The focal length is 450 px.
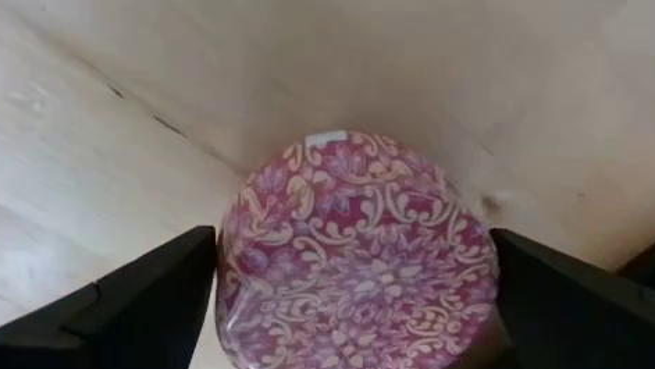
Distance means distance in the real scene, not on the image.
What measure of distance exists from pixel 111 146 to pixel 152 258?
0.124ft

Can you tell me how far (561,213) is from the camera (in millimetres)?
136

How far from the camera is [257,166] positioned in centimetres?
11.5

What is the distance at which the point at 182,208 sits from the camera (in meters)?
0.119

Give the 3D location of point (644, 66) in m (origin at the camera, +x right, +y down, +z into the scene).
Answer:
(0.080, -0.030, 0.115)

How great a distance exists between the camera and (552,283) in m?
0.083

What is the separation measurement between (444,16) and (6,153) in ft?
0.354

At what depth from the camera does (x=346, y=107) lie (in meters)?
0.110

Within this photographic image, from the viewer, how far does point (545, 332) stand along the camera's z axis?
3.36 inches

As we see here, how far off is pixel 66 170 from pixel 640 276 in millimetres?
170

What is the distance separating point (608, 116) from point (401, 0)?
6.7cm

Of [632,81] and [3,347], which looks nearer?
[3,347]

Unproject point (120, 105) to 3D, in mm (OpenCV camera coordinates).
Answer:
(-48, -18, 103)

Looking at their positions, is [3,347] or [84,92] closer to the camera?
[3,347]

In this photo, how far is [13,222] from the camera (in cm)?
11.4

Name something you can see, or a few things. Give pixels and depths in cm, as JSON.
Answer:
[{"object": "round red-and-cream patterned tin", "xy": [351, 263], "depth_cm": 8.7}]

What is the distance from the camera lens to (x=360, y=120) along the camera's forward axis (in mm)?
113

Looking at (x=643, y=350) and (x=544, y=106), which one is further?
(x=544, y=106)
